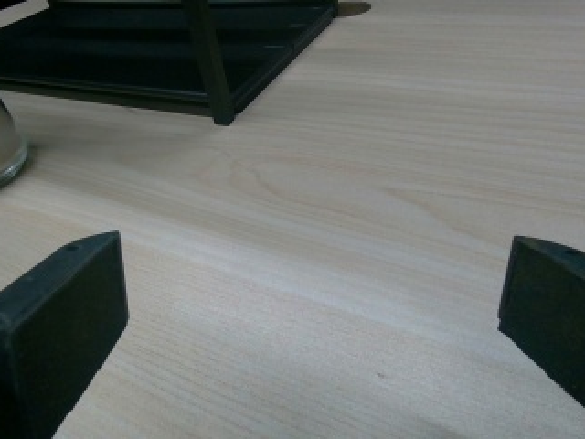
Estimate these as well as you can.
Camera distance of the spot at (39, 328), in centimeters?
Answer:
Depth: 6.4 cm.
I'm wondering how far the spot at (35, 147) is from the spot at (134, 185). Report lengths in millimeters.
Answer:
131 mm
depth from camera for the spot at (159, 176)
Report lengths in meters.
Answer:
That's 0.290 m.
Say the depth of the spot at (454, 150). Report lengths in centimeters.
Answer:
It's 27.7 cm away.
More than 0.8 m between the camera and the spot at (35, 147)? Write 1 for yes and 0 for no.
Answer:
0
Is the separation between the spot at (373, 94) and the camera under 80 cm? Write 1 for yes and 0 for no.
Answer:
1
